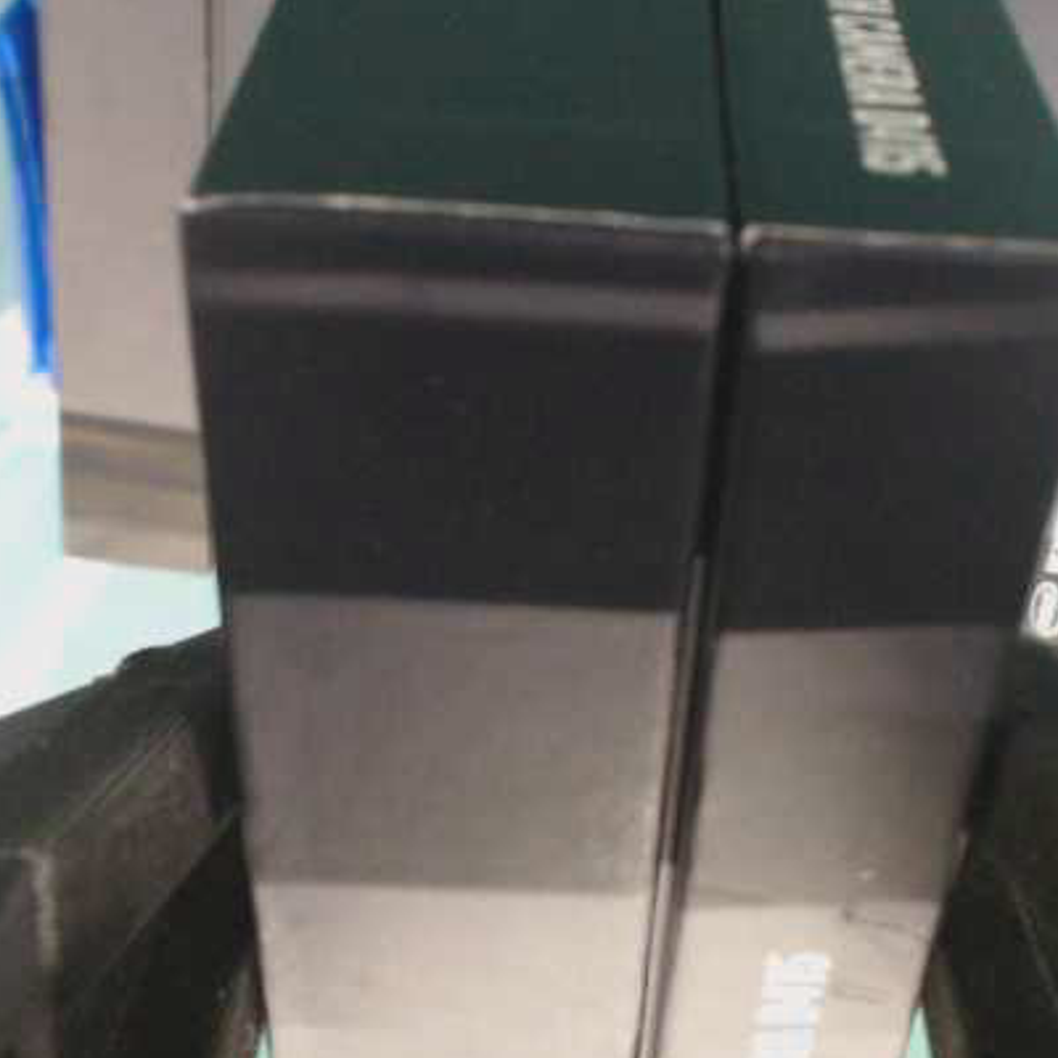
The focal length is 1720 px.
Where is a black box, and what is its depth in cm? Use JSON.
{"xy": [458, 244], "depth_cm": 9.5}
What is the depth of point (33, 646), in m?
0.345
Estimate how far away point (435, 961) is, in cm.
13.2
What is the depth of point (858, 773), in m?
0.121
